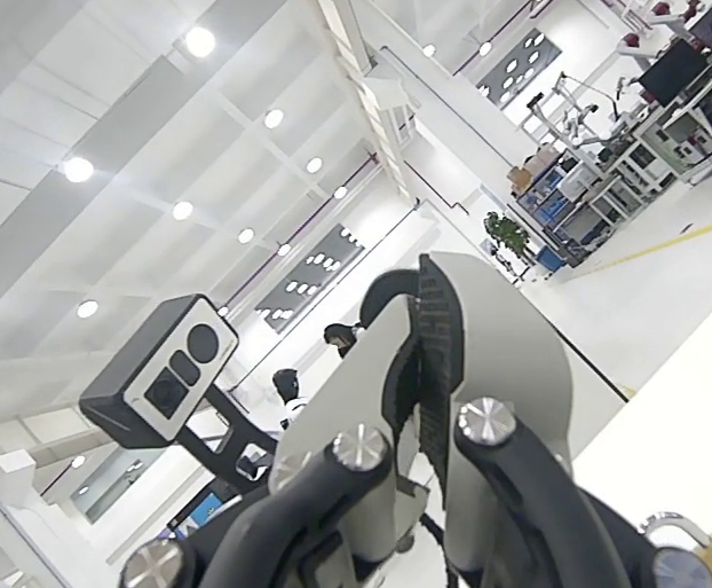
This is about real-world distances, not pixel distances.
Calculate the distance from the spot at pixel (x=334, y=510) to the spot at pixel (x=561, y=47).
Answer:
Roughly 759.8 centimeters.
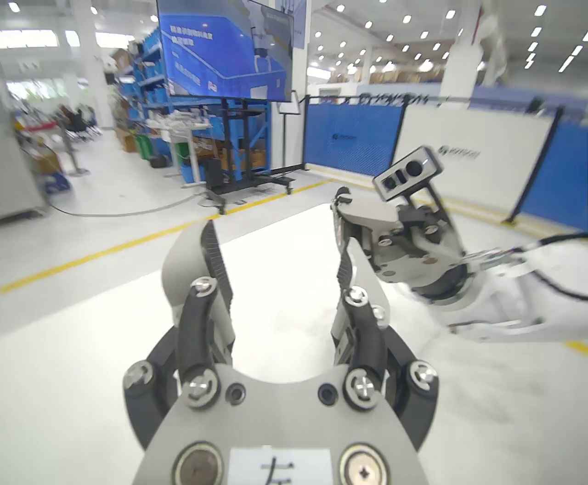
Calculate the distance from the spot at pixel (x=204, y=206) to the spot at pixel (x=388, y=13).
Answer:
Roughly 618.4 centimeters.
